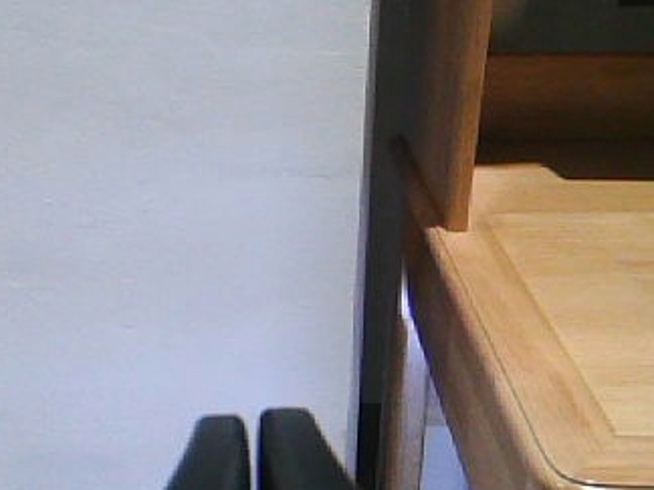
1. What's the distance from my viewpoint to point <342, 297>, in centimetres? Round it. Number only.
78
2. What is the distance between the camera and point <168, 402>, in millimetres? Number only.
813
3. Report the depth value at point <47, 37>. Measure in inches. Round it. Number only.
27
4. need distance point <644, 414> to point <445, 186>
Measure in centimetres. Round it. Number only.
27
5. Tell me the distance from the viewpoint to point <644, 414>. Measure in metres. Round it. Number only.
0.54
